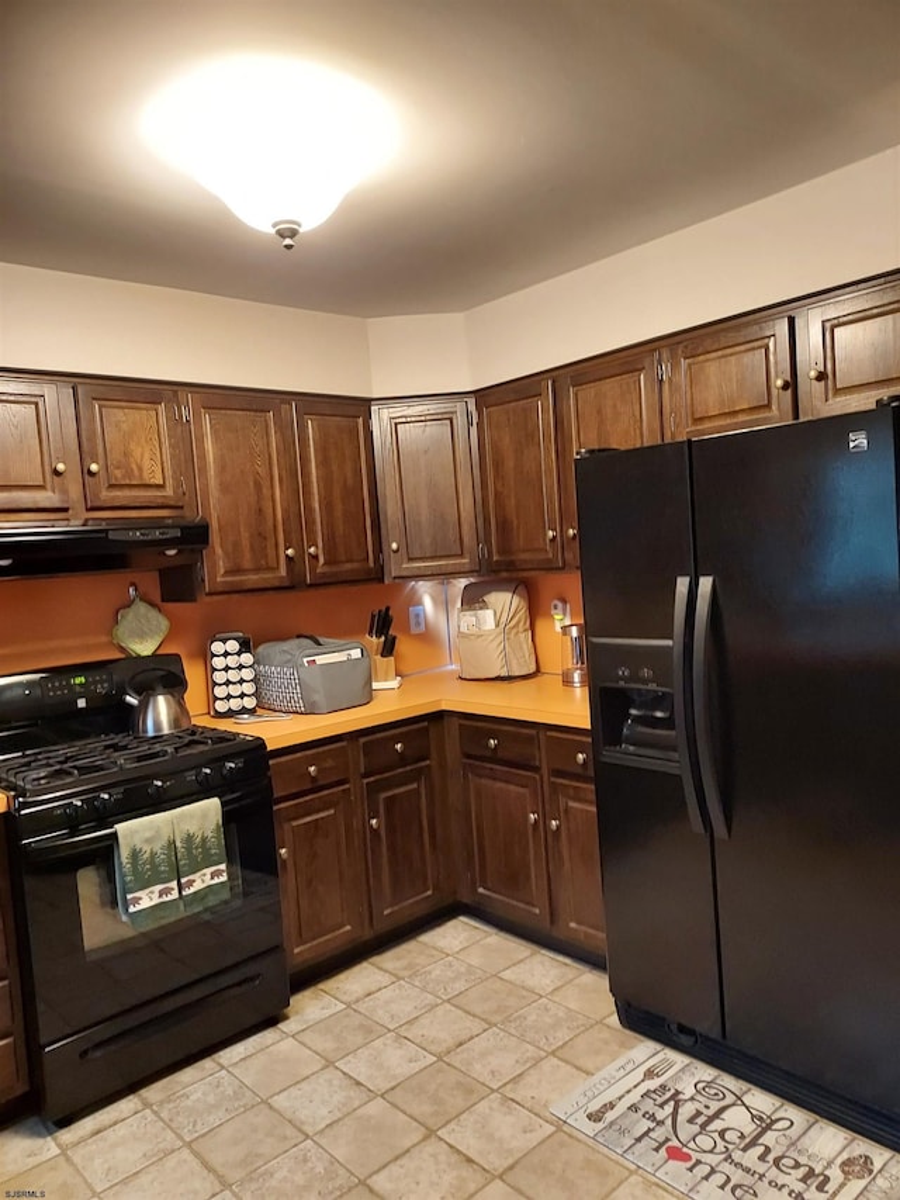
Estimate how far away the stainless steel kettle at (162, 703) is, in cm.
284.2
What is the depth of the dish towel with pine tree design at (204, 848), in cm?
250.6
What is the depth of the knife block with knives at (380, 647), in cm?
358.4
